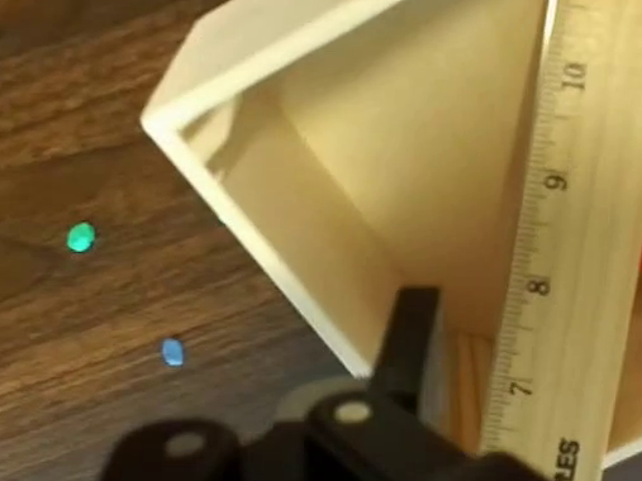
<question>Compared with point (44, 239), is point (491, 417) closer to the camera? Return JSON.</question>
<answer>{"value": true}</answer>
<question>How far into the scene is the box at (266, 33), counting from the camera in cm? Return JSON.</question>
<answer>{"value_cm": 18.7}</answer>
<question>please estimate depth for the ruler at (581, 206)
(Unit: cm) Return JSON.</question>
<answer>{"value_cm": 21.0}</answer>
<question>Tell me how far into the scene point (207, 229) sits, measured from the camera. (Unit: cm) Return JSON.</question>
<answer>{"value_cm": 26.9}</answer>
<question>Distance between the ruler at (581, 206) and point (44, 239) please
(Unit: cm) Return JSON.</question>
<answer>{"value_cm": 14.8}</answer>
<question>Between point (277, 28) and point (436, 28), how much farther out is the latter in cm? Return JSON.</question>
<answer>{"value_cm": 4.9}</answer>
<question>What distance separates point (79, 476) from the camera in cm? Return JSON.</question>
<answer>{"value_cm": 32.0}</answer>
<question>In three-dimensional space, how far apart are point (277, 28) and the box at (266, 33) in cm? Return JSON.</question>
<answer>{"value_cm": 0.4}</answer>
